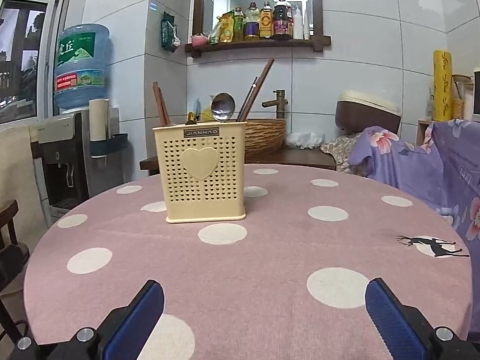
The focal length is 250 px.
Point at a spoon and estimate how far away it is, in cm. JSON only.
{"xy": [223, 106], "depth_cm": 39.5}
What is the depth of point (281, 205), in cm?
46.9
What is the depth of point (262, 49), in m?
1.132
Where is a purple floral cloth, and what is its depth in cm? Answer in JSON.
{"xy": [465, 167], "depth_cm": 67.2}
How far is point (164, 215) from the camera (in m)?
0.422
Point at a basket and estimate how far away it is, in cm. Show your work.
Pixel: (203, 182)
Edge pixels: (160, 173), (243, 170)
Apparent size = sqrt((243 - 160)^2 + (173 - 170)^2) = 83 px
Physical size ≈ 12.9 cm
Distance from the camera = focal length * physical size / apparent size = 250 * 12.9 / 83 = 38.9 cm
